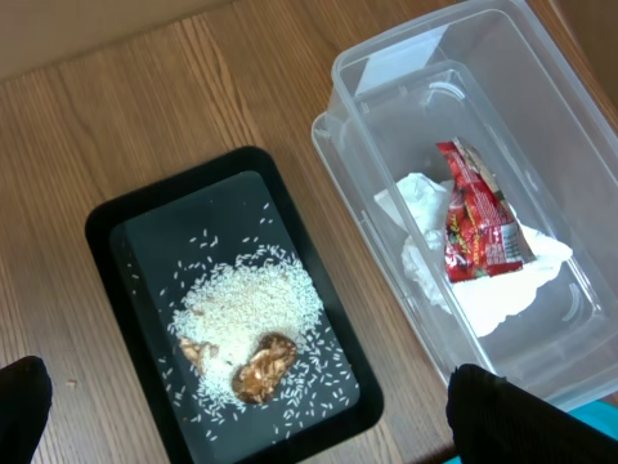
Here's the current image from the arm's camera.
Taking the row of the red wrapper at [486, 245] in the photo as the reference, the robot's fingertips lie below it.
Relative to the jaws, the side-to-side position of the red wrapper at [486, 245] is 20.3cm right.
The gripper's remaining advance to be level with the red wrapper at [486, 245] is 24.8cm.
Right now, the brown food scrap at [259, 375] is 30.1cm from the gripper tips.
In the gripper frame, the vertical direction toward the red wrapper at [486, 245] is down.
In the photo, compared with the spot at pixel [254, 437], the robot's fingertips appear higher.
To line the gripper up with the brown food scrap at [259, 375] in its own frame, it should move 0.7cm right and 21.1cm down.
